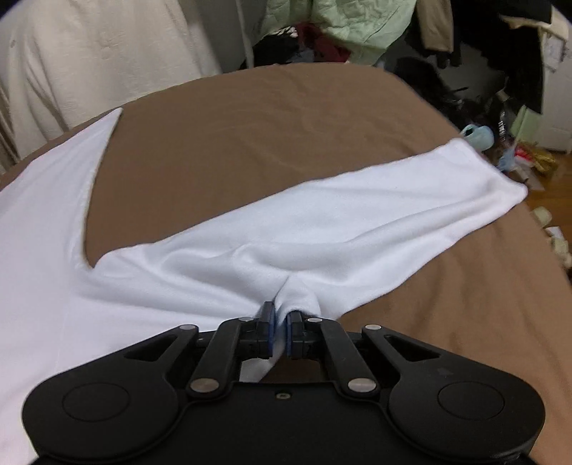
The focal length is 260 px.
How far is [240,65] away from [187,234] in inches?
36.70

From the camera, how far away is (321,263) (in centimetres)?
15.6

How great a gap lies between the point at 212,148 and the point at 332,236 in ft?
0.583

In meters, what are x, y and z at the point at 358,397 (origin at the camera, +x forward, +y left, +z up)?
(0.054, -0.017, -0.032)

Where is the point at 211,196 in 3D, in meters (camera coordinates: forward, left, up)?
(0.220, 0.061, 0.049)

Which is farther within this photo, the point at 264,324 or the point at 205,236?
the point at 205,236

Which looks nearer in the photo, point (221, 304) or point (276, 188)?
point (221, 304)

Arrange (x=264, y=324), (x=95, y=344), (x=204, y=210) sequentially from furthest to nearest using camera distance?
(x=204, y=210)
(x=95, y=344)
(x=264, y=324)

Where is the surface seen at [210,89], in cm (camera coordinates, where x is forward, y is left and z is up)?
(39.9, 13.0, 29.1)

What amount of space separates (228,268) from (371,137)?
0.669ft

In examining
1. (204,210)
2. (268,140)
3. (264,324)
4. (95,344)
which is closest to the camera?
(264,324)

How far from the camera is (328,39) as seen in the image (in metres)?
0.694

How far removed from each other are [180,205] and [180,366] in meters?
0.178

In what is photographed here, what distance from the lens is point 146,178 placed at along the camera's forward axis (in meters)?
0.256

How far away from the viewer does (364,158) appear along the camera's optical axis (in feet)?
0.768

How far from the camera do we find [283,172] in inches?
8.97

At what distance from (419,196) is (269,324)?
6.02 inches

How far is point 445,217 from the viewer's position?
0.172m

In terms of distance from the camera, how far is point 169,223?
20.8cm

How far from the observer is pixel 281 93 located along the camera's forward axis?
1.119 feet

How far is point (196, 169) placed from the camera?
0.249m

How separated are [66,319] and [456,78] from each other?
167.5 cm

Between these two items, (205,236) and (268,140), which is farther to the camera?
(268,140)
